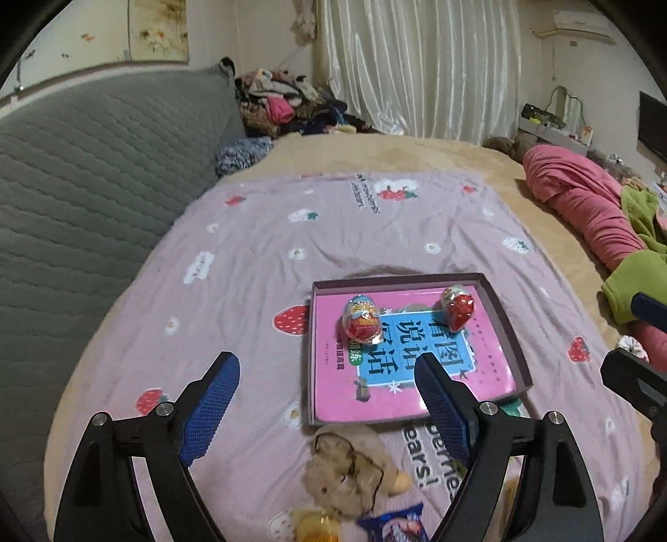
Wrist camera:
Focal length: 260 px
Prompt: Now determine: the spot at pixel <227, 380> or the pink book near <375, 392>, which is farther from the camera?
Response: the pink book near <375, 392>

Prompt: What distance is there between the tray near <503, 320> and the pink book near <375, 392>? Round it. Don't use digits.
Response: twenty-four centimetres

Prompt: Depth of the tray near <503, 320> from the viewer? Round it. Don't use digits.
Response: thirty-five centimetres

Prompt: How far into the scene is the spot at pixel <410, 298>, counting from the camera? Round it. Don't use digits.
Response: forty-two centimetres

Prompt: Can you see whether the spot at pixel <356, 390> or the spot at pixel <394, 184> is farther from the camera?
Response: the spot at pixel <394, 184>

Prompt: Of the two, the spot at pixel <457, 138> and the spot at pixel <304, 395>, which one is farther back?
Response: the spot at pixel <457, 138>

Prompt: How much distance lies between the spot at pixel <457, 138> and the spot at pixel <410, 298>, point to point? Round it. Don't use digits.
Response: two hundred sixty-six centimetres

